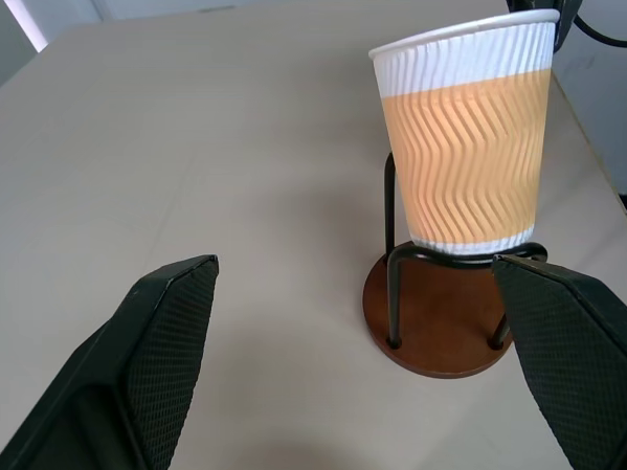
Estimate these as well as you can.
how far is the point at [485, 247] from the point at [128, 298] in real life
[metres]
Roughly 0.17 metres in a straight line.
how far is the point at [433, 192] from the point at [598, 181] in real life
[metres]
Roughly 0.25 metres in a straight line.
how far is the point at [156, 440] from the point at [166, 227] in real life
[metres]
Roughly 0.36 metres in a straight line.
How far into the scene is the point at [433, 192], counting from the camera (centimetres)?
About 20 centimetres.
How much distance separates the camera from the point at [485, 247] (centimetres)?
It's 20 centimetres away.
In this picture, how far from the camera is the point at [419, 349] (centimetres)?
Somewhere near 28 centimetres.
